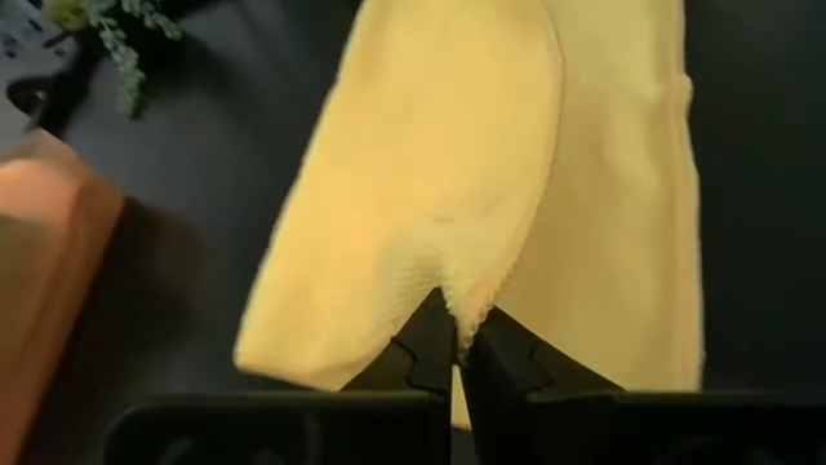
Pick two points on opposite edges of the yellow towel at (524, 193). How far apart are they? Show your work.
Physical size ≈ 19.3 cm
Opposite edges: (290, 195), (695, 193)
Size in pixels = √((695 − 290)² + (195 − 193)²) = 405 px
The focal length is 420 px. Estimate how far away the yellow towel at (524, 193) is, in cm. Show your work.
Depth = focal length × physical size ÷ size in pixels = 420 × 19.3 ÷ 405 = 20.0 cm
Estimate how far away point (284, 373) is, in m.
0.189
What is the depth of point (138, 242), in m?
0.298
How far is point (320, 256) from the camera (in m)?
0.208
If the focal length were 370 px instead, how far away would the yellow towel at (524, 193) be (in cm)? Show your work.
Depth = focal length × physical size ÷ size in pixels = 370 × 19.3 ÷ 405 = 17.6 cm
